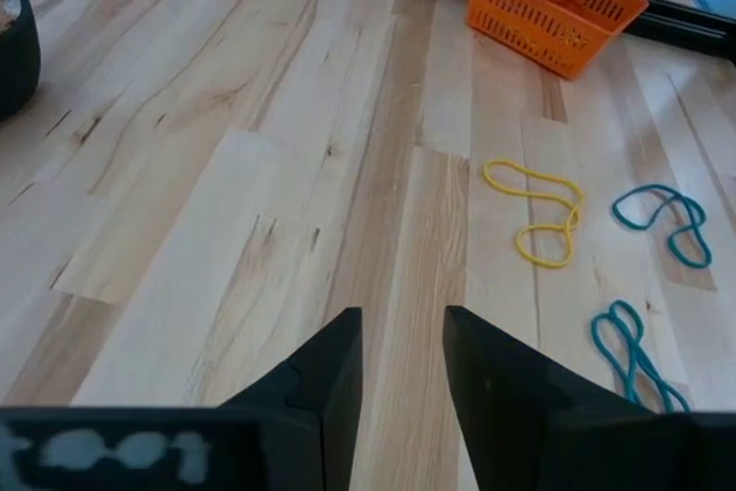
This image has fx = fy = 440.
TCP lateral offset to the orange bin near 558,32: right 16.4cm
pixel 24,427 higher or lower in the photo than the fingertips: lower
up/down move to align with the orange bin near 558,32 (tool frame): up 10.7cm
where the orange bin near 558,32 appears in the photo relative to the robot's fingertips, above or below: above
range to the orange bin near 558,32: 40.6cm
